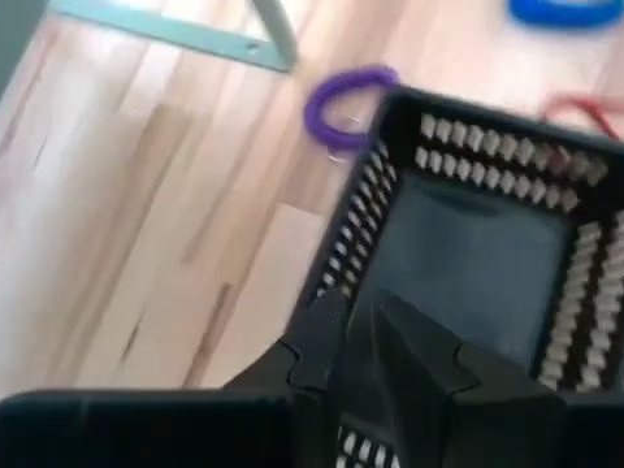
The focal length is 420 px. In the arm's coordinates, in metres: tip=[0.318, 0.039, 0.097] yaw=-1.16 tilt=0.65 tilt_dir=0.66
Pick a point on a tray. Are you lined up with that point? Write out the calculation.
Tray: at (501, 220)
Where the gripper would land if lowered straight down: (380, 333)
Gap right in the image ≈ 0.062 m
Gap up in the image ≈ 0.054 m
Image right, in the arm's axes = (cos(yaw), sin(yaw)) = (cos(-1.16), sin(-1.16)) = (0.399, -0.917)
Image up, in the arm's axes = (-sin(yaw), cos(yaw)) = (0.917, 0.399)
Move = gap right · image right + gap up · image up = 0.062 · (0.399, -0.917) + 0.054 · (0.917, 0.399) = (0.074, -0.035) m
Goal = tip + move = (0.318, 0.039) + (0.074, -0.035) = (0.392, 0.004) m
Length of the move = √(0.074² + (-0.035)²) = 0.082 m
Lined up (within 0.02 m)? 0.082 ≥ 0.02, so no
